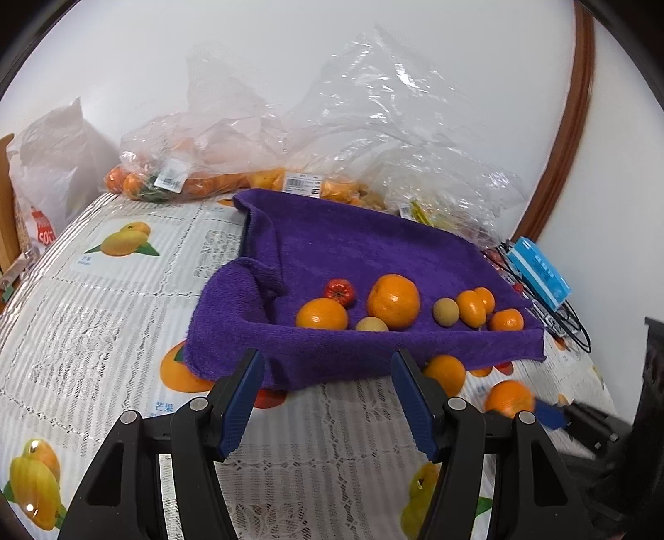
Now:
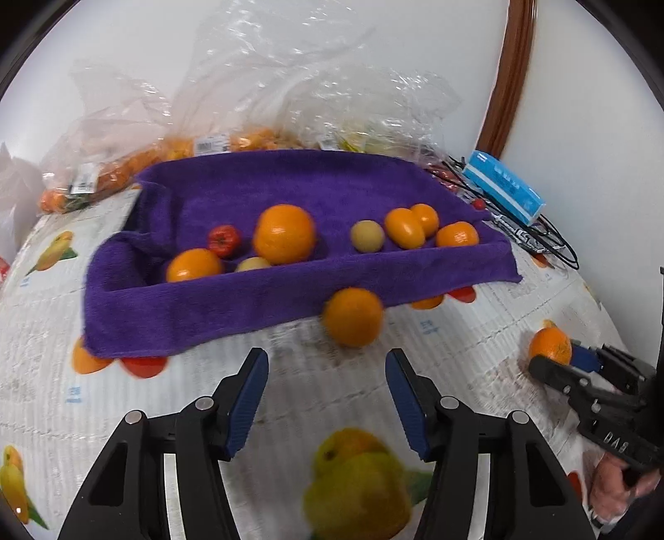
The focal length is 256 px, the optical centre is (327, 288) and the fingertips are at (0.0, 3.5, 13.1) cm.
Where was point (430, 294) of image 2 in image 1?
[484, 365]
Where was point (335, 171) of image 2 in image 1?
[409, 240]
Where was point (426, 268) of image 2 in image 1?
[488, 346]
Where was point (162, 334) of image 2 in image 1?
[295, 372]
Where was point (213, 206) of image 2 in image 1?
[310, 250]
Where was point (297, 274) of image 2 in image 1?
[417, 341]
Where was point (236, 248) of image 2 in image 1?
[348, 302]
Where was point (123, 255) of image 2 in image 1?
[250, 284]
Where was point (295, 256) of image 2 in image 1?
[406, 323]
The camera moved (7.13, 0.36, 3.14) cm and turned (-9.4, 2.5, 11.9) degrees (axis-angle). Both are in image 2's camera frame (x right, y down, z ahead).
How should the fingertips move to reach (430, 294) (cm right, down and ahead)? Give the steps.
In image 1: (484, 365)
Lens distortion: too large to triangulate
Estimated depth: about 18.9 cm
Right of the camera: about 8.1 cm
Down from the camera: about 0.5 cm
From the fingertips = (right, down, depth) - fingertips = (8.1, 0.5, 18.9) - (0.0, 3.5, 13.1) = (8.1, -3.0, 5.8) cm
Would closing now pinch that exact spot? no
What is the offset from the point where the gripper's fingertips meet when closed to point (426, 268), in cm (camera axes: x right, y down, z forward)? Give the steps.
In image 1: (488, 346)
Lens distortion: too large to triangulate
Estimated depth: about 17.0 cm
Right of the camera: about 7.0 cm
Down from the camera: about -1.4 cm
From the fingertips = (right, down, depth) - fingertips = (7.0, -1.4, 17.0) - (0.0, 3.5, 13.1) = (7.0, -4.9, 3.9) cm
Would closing now pinch that exact spot? no
